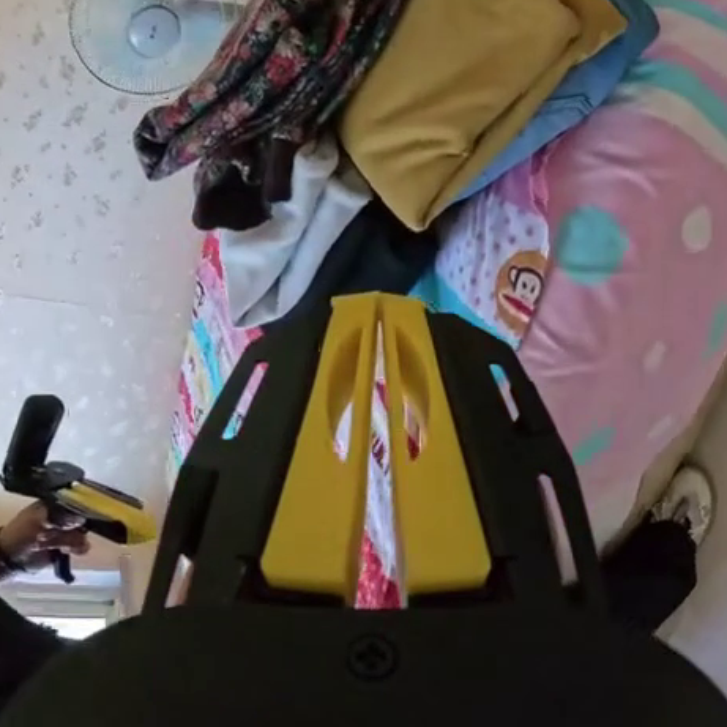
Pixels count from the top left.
estimated depth of the spot at pixel [385, 112]: 38.0 centimetres
estimated depth of the spot at pixel [109, 355]: 178.2 centimetres
estimated depth of the spot at pixel [631, 267]: 40.7 centimetres
estimated depth of the spot at pixel [536, 185]: 43.6 centimetres
estimated depth of the spot at pixel [399, 55]: 34.6 centimetres
